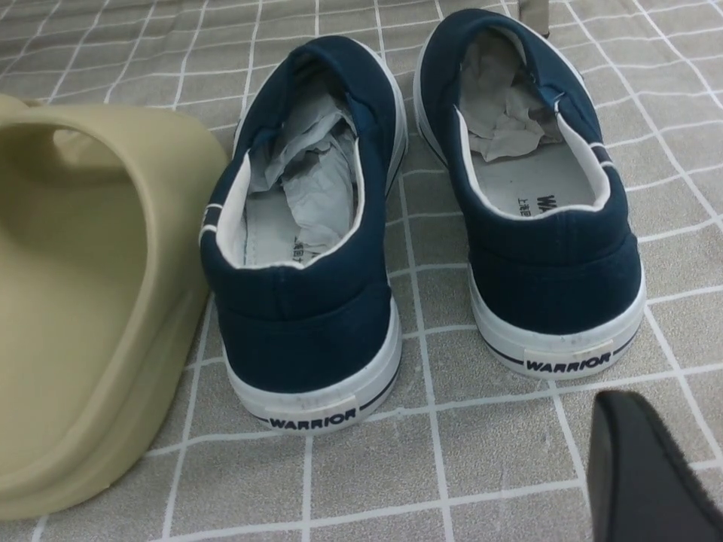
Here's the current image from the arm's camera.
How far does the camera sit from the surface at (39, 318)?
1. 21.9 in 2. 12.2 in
2. 12.2 in
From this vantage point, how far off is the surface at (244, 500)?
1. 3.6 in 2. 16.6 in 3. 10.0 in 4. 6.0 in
3. 10.0 in
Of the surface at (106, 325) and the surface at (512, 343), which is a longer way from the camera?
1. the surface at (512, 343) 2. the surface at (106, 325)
2. the surface at (106, 325)
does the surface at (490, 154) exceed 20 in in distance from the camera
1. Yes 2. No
2. No
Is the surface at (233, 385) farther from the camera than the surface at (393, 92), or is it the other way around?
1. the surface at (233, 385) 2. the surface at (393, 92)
2. the surface at (393, 92)
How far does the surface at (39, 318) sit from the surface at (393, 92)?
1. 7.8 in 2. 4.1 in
1. 7.8 in
